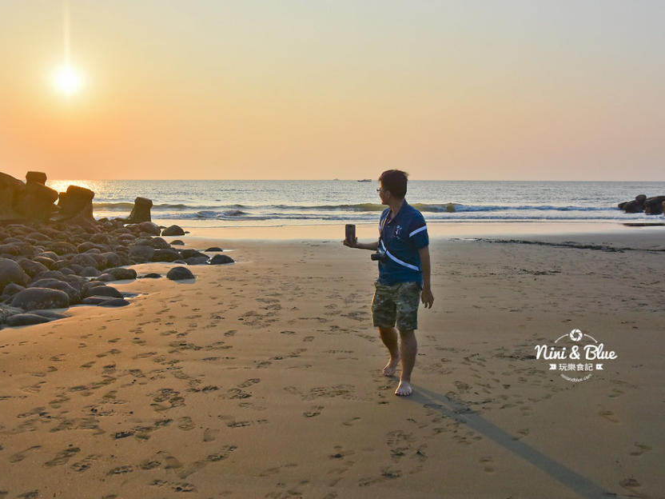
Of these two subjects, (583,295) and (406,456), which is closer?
(406,456)

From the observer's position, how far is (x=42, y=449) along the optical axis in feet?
12.0

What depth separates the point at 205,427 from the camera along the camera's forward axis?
4.02 metres

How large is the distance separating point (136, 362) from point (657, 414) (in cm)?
421

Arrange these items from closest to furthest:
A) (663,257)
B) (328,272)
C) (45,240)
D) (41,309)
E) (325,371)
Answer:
(325,371)
(41,309)
(328,272)
(663,257)
(45,240)

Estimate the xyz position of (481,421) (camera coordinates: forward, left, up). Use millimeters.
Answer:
(4122, -1007, -1158)

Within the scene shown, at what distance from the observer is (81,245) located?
14621 millimetres

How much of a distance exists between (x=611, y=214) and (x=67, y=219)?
108ft

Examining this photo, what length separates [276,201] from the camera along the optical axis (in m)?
58.4

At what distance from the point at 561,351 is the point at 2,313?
19.9ft

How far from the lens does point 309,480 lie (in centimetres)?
333

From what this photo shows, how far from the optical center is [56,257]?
11996 millimetres

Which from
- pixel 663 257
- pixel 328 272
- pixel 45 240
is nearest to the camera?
pixel 328 272

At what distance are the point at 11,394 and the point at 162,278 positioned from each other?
20.6ft

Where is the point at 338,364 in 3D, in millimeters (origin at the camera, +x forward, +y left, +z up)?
(5457, -54, -1026)

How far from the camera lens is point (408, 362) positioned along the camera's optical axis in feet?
15.5

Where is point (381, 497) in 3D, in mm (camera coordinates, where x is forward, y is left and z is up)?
(3145, -253, -1275)

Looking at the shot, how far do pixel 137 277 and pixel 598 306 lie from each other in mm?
7569

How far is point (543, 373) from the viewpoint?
17.0ft

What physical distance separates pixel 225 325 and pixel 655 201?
1591 inches

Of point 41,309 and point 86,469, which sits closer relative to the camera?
point 86,469

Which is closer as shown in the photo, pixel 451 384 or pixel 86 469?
pixel 86 469

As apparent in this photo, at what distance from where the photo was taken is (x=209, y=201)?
188ft
